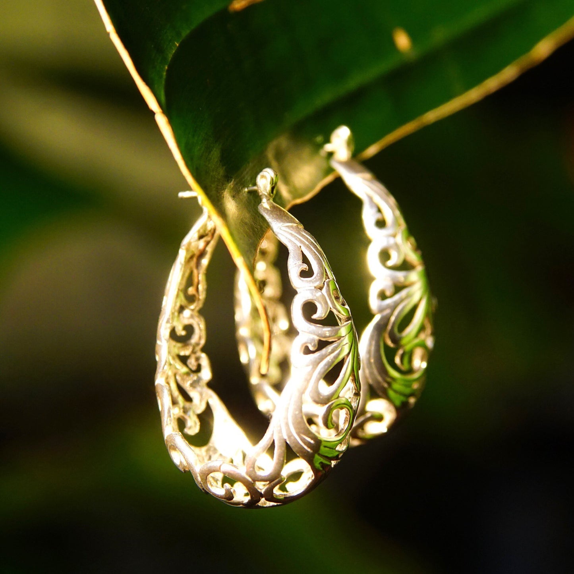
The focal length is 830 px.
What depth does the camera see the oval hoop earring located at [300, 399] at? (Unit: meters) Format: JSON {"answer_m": 0.090}
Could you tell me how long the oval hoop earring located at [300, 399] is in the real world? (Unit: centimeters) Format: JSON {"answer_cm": 3.8}
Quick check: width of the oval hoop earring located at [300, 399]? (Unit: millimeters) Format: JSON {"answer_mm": 23}
